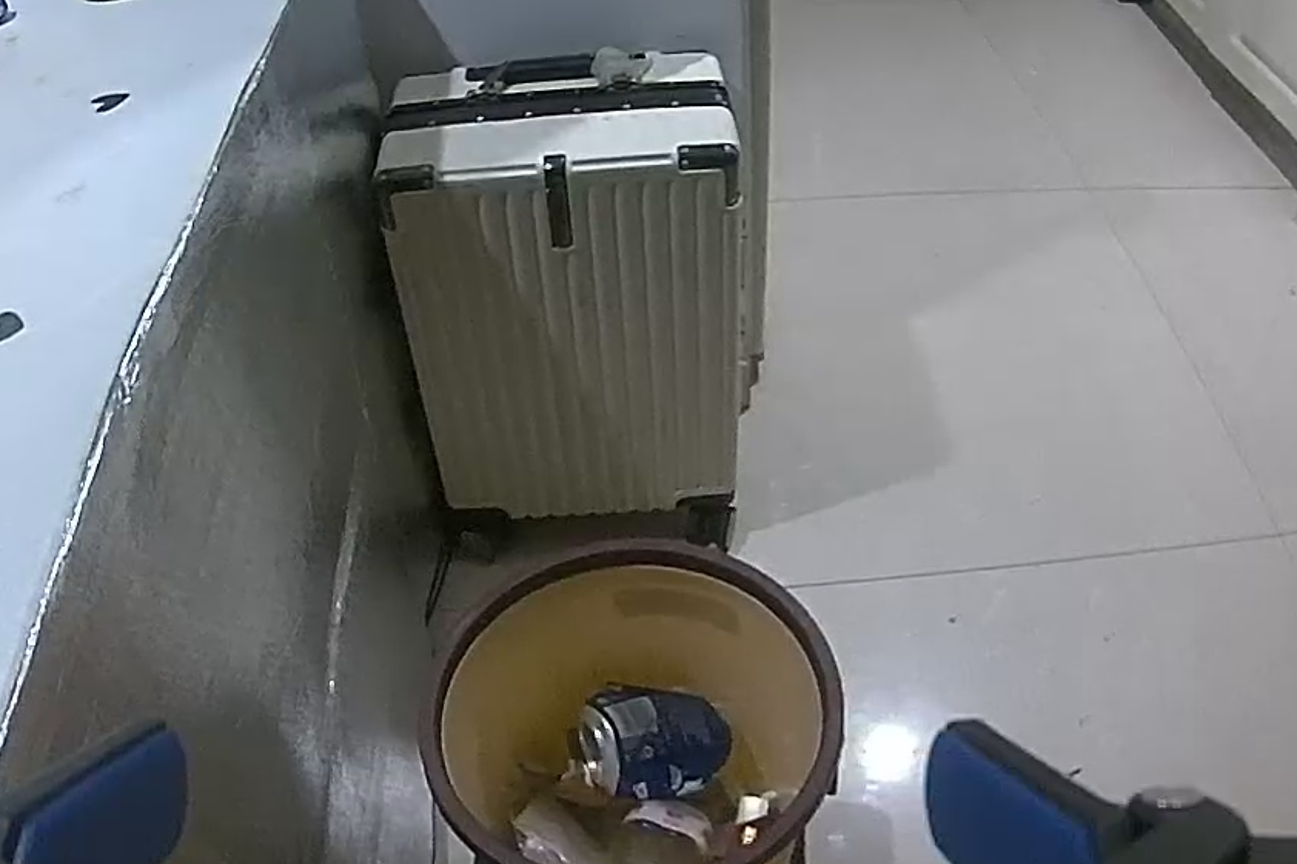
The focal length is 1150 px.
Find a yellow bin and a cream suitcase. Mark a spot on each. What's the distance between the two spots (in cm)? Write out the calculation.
Yellow bin: at (638, 613), depth ≈ 76.5 cm
Cream suitcase: at (561, 210), depth ≈ 105.0 cm
Difference across the image ≈ 33.6 cm
Depth difference = 105.0 - 76.5 = 28.5 cm
Distance = √(difference across the image² + depth difference²) = √(33.6² + 28.5²) = 44.1 cm
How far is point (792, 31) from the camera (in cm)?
232.1
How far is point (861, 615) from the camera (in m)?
1.29
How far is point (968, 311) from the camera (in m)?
1.63
